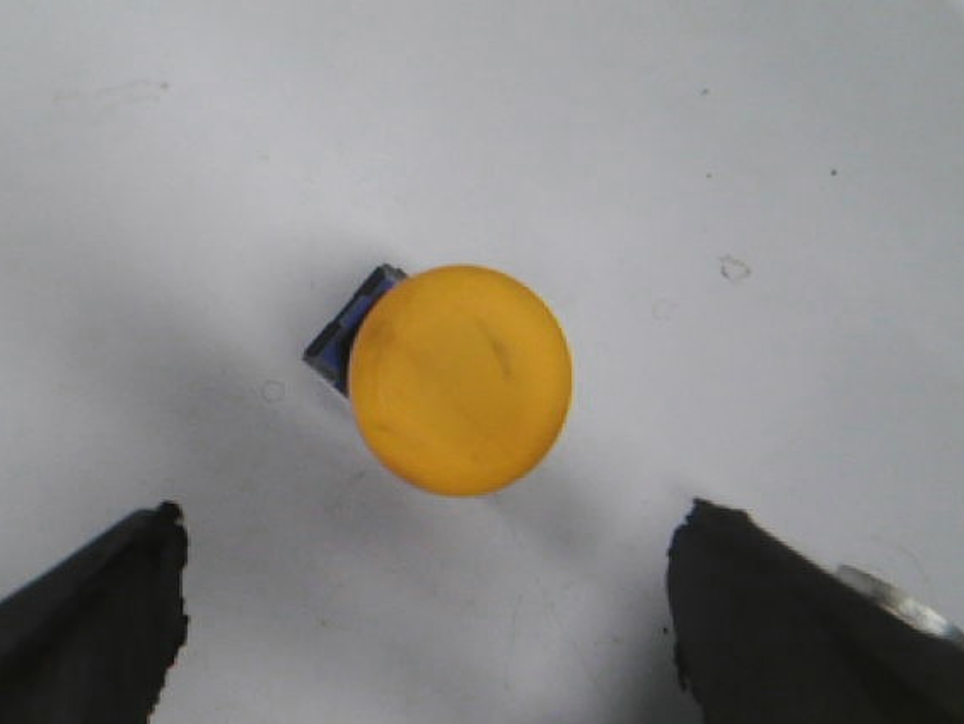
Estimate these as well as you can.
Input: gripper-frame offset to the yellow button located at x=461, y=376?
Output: right 0.005 metres / up 0.023 metres / forward 0.033 metres
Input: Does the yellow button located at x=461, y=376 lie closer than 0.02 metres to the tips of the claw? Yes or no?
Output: no
